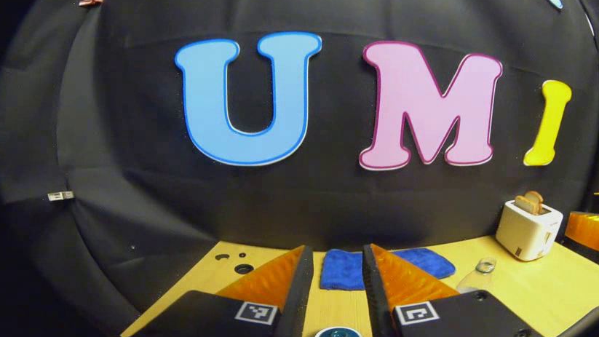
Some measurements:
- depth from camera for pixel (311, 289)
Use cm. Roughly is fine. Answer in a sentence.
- I'd estimate 52 cm.
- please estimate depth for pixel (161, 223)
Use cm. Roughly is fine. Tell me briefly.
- About 66 cm from the camera.
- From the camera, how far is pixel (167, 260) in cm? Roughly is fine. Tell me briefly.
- Looks like 66 cm.
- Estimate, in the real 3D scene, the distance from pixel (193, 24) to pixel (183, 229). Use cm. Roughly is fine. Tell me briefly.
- roughly 69 cm
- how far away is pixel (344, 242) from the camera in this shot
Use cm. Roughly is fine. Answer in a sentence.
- It's about 63 cm away.
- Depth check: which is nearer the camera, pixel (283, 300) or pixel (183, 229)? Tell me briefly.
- pixel (283, 300)
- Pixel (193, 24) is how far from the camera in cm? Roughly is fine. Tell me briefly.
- Maybe 41 cm.
